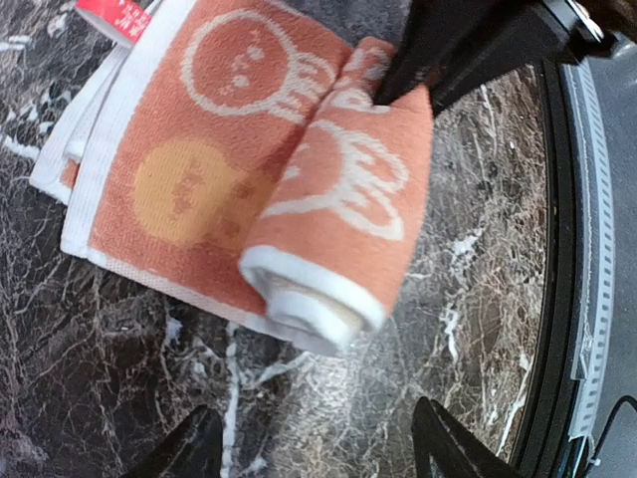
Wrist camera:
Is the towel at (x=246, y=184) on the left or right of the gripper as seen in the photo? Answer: Left.
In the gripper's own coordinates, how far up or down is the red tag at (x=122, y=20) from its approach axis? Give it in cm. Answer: 12.6 cm up.
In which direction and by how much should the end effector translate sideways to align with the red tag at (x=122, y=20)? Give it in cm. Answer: 7.8 cm to the left.
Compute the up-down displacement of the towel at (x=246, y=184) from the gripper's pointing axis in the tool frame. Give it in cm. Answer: 5.4 cm up.
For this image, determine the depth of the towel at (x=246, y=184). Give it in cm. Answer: Approximately 12.8 cm.
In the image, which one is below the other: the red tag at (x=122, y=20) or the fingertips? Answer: The fingertips.
